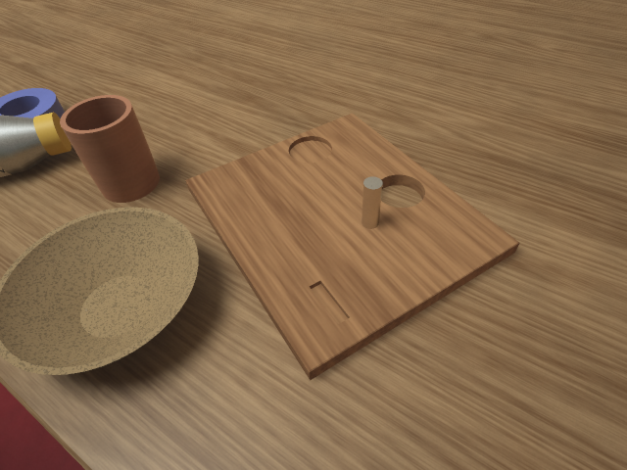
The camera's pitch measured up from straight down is 42 deg.
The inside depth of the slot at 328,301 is 0.3 cm.
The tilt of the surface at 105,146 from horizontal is 90 deg.
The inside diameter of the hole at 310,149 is 3.2 cm.
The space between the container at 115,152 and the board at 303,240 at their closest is 2.5 cm.
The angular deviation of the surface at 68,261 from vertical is 48 deg.
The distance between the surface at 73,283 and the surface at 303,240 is 13.4 cm.
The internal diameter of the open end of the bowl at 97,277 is 9.8 cm.
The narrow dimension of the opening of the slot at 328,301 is 0.8 cm.
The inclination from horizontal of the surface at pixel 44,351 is 43 deg.
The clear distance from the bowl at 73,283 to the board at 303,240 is 2.5 cm.
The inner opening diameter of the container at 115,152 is 3.7 cm.
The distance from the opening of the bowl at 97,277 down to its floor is 2.6 cm.
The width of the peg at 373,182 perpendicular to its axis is 1.1 cm.
